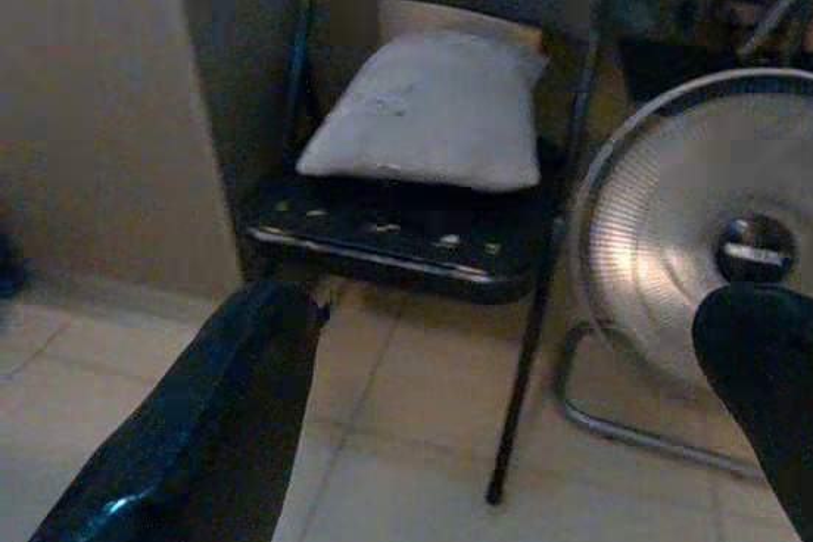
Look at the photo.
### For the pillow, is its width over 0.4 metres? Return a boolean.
false

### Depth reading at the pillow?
0.715 metres

